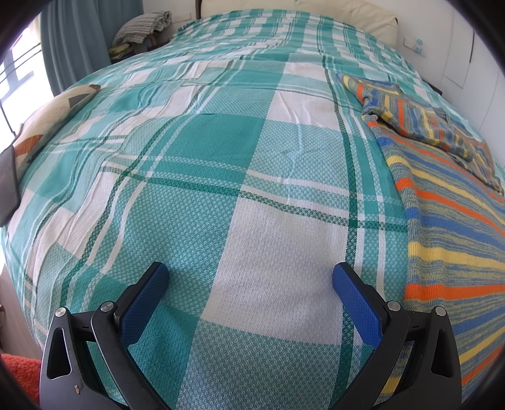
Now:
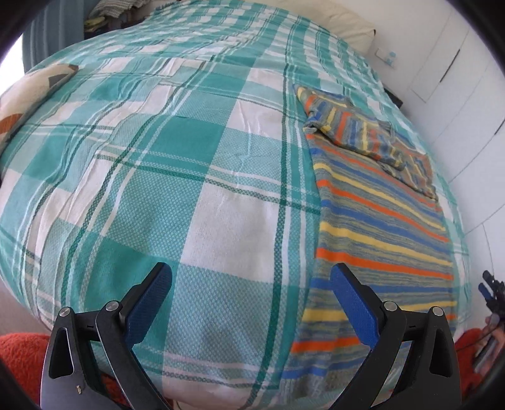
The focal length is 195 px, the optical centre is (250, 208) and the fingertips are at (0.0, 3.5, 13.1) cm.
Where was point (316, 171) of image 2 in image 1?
[391, 167]
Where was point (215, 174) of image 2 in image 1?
[255, 184]
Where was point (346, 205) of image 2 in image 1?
[435, 212]
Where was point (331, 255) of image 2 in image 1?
[424, 291]
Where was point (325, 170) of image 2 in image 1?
[403, 165]
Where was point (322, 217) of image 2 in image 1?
[411, 235]
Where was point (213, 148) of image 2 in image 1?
[251, 146]
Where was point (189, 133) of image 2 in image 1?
[217, 130]
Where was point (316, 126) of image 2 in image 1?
[376, 113]
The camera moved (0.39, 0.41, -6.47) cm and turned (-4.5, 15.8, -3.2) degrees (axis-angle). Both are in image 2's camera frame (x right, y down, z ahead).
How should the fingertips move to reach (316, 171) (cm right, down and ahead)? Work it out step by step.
In image 1: (391, 167)
Lens distortion: too large to triangulate
Depth ≈ 21.9 cm
Right of the camera ≈ 7.8 cm
Down from the camera ≈ -4.4 cm
Offset = (right, down, depth) - fingertips = (7.8, -4.4, 21.9) - (0.0, 3.5, 13.1) = (7.8, -7.9, 8.8) cm
Between the fingers? no
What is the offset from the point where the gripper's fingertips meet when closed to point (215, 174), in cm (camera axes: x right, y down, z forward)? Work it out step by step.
In image 1: (255, 184)
Lens distortion: small
Without the rotation = (255, 184) rotated by (4.5, -15.8, 3.2) degrees = (202, 166)
Shift in x = 202 - 215 = -13 px
Pixels from centre = 202 - 250 = -48 px
Depth = (focal length × move right - pixels from centre × move ahead) / shift = (195 × 0.39 - (-48) × (-6.47)) / (-13) = (76.05 - 310.56) / (-13) = -234.51 / (-13) = 18.0 cm
Right of the camera = (x - centre x) × depth / focal length = (215 - 250) × 18.0 / 195 = -3.2 cm
Down from the camera = (y - centre y) × depth / focal length = (174 - 208) × 18.0 / 195 = -3.1 cm
Offset = (right, down, depth) - fingertips = (-3.2, -3.1, 18.0) - (0.0, 3.5, 13.1) = (-3.2, -6.6, 4.9) cm
Between the fingers? no
